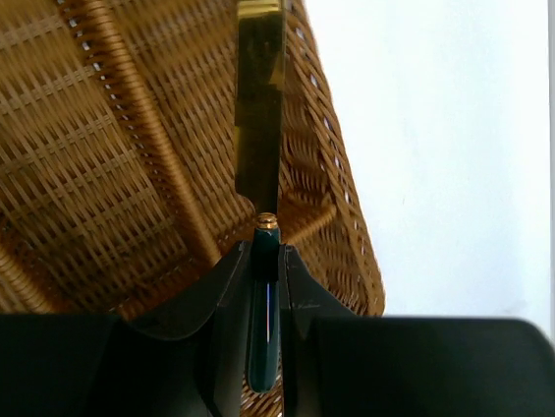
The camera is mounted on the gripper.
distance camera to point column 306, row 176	27.7 centimeters
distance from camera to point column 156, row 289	25.2 centimeters
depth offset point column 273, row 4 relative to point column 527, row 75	-33.8 centimeters
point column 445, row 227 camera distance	43.4 centimeters
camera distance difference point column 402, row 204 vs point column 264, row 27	26.8 centimeters
